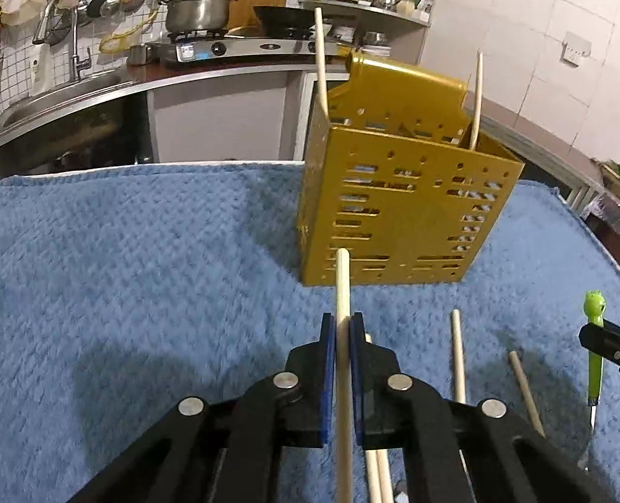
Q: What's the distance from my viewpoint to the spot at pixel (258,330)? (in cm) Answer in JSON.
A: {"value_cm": 20.3}
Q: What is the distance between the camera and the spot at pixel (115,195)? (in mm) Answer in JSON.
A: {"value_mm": 288}
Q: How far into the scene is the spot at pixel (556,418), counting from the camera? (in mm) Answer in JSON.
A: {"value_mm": 156}
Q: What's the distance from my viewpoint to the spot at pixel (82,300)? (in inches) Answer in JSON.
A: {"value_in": 7.6}
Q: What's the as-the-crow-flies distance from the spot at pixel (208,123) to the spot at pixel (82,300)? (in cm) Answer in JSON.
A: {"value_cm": 92.3}
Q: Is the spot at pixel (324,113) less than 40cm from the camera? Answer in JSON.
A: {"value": true}
